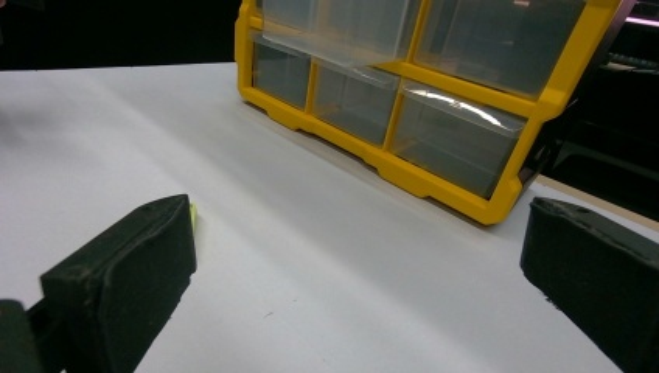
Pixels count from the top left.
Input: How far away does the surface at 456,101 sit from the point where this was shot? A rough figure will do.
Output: about 0.30 metres
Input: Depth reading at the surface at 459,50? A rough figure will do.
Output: about 0.29 metres
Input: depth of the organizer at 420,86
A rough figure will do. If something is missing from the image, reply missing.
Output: about 0.32 metres
